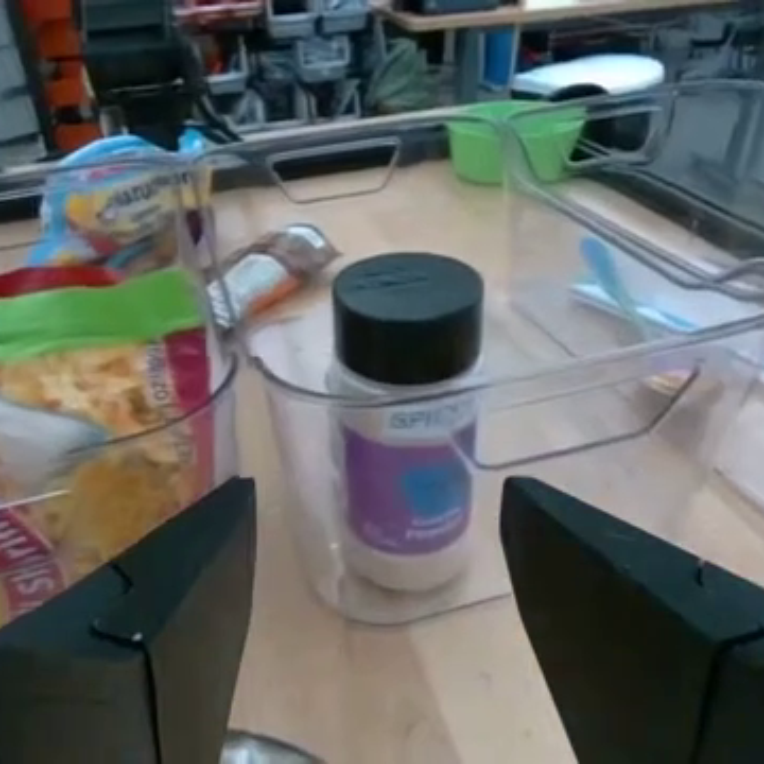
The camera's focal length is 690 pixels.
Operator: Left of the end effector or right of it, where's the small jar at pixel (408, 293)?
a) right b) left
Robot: a
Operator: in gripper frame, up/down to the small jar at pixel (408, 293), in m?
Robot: 0.011 metres up
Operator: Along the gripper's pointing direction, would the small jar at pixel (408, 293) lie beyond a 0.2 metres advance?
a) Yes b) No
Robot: b
